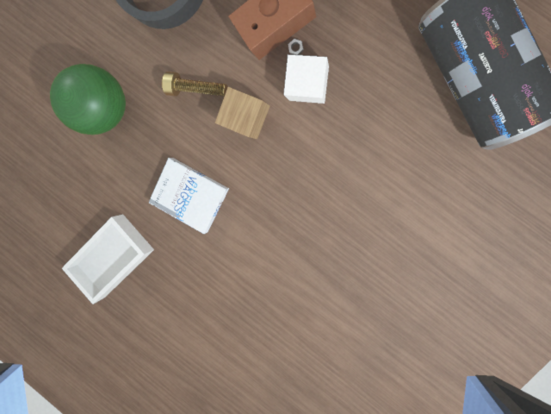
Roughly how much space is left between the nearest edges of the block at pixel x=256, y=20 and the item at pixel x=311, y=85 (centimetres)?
Around 2.3 centimeters
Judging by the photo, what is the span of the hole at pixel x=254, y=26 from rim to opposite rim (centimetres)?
Around 0.6 centimeters
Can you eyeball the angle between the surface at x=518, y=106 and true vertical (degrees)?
Around 76 degrees
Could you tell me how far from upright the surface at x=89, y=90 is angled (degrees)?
Around 52 degrees
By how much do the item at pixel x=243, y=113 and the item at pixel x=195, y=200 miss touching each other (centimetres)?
Around 5.5 centimeters
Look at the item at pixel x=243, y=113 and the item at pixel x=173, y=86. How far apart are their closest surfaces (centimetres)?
Around 0.8 centimeters
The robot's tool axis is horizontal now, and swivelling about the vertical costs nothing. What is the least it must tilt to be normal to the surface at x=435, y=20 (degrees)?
Around 35 degrees
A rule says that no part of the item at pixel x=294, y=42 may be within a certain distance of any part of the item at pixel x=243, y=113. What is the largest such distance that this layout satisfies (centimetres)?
Around 5.2 centimeters
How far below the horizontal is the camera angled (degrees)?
Around 78 degrees
